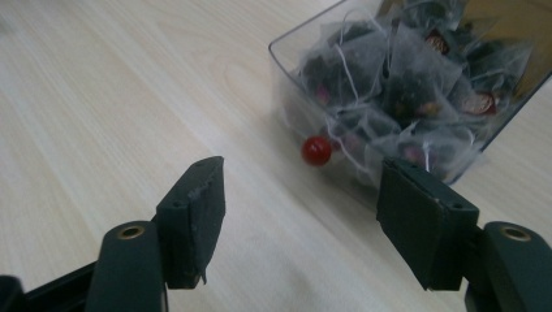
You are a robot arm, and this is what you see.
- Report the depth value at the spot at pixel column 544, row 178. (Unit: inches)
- 8.4 in
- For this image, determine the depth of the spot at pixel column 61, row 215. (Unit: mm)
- 154 mm
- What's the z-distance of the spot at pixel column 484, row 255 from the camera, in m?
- 0.062 m
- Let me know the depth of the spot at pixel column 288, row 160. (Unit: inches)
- 7.6 in
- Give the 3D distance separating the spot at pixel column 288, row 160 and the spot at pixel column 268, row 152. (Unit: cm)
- 1.4 cm
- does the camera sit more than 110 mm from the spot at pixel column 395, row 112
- yes
